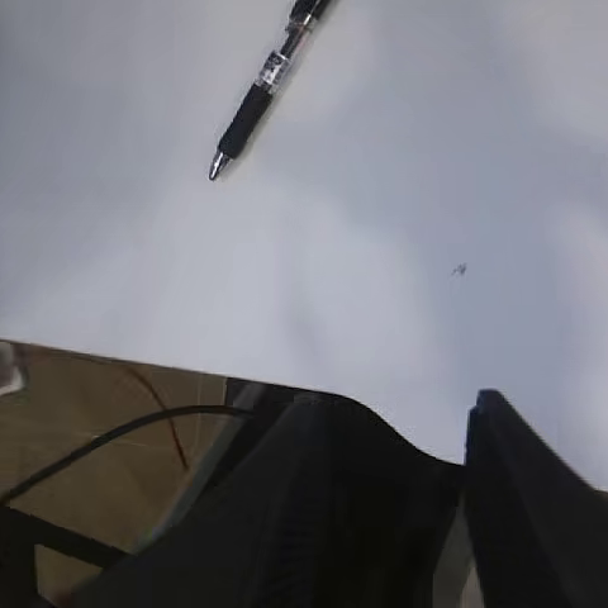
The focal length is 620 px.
Prompt: To aim at the pen located at (259, 100), where should the TCP go, across and up or down (centimeters)? No need to be exact. Just the number. Use signs: + is right and down.
Response: [-6, -3]

Prompt: Quick check: fingertips to the pen located at (259, 100), along the approach axis, how far (centimeters)? No need to be exact. Just the number.
Response: 22

